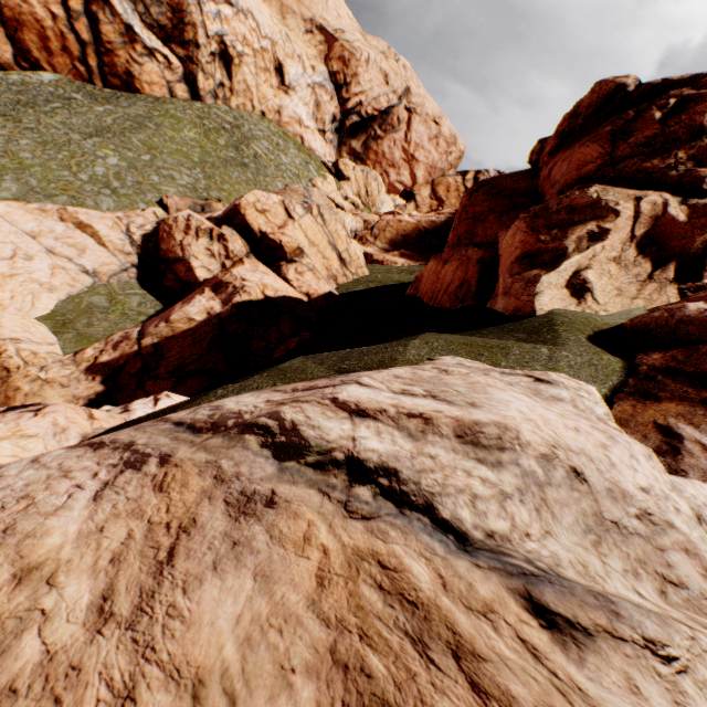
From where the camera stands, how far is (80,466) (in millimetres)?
2283

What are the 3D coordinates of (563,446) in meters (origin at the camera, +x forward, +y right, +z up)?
(2.15, 1.28, -0.57)

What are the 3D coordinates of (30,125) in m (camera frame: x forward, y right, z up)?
(26.89, -24.58, 17.35)

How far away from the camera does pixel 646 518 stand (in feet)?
6.43

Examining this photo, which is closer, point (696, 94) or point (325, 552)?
point (325, 552)

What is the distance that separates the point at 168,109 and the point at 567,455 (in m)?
46.0

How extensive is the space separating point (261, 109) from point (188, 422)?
5482cm

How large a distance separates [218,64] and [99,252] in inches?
1266

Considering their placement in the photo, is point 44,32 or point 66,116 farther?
point 44,32

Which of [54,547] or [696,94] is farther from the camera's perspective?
[696,94]

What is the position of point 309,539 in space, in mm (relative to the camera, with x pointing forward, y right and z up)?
(1650, -204, -869)

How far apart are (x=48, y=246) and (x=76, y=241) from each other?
1413 mm

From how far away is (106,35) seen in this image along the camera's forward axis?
111 feet

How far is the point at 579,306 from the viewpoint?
7691mm

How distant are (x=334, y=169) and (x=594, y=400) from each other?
53.7 m

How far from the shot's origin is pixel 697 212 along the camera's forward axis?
8.24 m

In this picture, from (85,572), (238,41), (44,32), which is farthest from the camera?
(238,41)

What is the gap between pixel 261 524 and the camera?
171 centimetres

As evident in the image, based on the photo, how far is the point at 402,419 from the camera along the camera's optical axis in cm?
240

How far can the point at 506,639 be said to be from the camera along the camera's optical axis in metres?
1.24

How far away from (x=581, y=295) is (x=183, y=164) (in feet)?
113

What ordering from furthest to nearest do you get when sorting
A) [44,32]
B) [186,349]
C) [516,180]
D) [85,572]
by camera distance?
[44,32]
[186,349]
[516,180]
[85,572]

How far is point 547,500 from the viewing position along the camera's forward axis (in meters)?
1.98
